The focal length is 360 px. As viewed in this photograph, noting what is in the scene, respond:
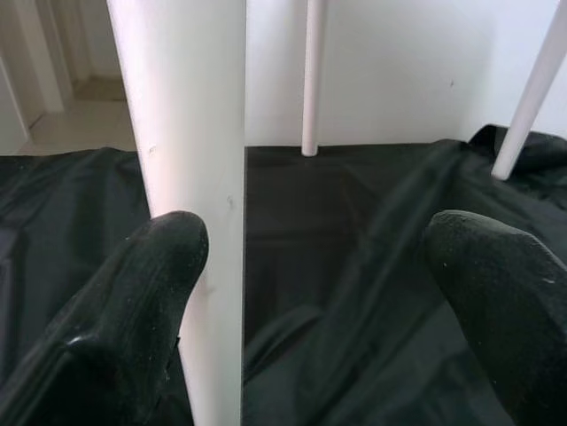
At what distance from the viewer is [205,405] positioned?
0.501 feet

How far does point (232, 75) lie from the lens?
0.343 feet

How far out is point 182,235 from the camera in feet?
0.28

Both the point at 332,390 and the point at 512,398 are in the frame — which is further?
the point at 332,390

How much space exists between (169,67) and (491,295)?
0.309 ft

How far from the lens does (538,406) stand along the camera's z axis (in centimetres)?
6.0

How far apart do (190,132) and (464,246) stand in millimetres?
78

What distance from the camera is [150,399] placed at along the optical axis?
65 millimetres

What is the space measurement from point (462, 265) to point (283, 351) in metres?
0.21

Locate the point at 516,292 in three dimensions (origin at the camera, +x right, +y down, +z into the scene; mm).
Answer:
(42, 14, 66)

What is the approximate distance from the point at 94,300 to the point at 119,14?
0.07 m

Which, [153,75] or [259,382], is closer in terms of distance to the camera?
[153,75]

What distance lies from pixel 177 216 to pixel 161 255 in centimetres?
2.0

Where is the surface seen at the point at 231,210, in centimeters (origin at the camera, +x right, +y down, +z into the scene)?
(-1.8, -0.1, 12.0)

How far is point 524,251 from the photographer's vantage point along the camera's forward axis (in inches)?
2.74

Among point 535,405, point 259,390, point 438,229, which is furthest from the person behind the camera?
point 259,390

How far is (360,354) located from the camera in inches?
10.58

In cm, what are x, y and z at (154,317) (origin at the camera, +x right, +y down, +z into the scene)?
(-2.4, 1.9, 6.6)

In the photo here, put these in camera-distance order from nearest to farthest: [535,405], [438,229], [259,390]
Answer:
[535,405] < [438,229] < [259,390]

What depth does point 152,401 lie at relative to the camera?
2.60 inches

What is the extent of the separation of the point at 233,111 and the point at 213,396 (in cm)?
11.5

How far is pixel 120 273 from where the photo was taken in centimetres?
6.6

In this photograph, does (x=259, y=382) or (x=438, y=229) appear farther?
(x=259, y=382)
